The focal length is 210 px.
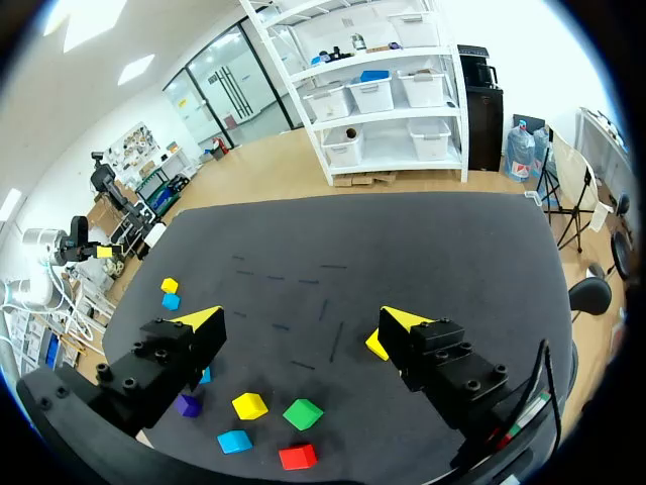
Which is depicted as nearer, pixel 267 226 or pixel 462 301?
pixel 462 301

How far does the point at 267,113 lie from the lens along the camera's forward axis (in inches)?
126.54

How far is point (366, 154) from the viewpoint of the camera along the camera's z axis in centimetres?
160.5

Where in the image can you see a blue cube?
(204,377)

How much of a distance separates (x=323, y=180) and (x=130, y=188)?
3372mm

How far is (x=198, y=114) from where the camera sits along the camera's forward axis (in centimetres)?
340.1

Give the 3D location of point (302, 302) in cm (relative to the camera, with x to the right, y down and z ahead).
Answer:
(-1.1, 10.4, 31.9)

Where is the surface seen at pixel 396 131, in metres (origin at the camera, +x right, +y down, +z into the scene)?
(0.756, -0.903, 1.596)

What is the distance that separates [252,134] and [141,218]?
98.60 inches

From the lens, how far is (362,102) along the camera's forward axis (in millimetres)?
1146

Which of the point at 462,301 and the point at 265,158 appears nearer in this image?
the point at 462,301

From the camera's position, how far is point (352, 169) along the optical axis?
5.186 feet

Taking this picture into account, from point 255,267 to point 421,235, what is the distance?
1.019 ft

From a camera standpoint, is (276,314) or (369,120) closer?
(276,314)

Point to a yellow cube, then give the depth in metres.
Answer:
(373, 347), 0.207 metres

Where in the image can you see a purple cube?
(187, 405)

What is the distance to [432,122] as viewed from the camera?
1223mm

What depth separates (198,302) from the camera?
0.41m

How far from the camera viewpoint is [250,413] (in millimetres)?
191

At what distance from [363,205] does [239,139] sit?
13.496 feet
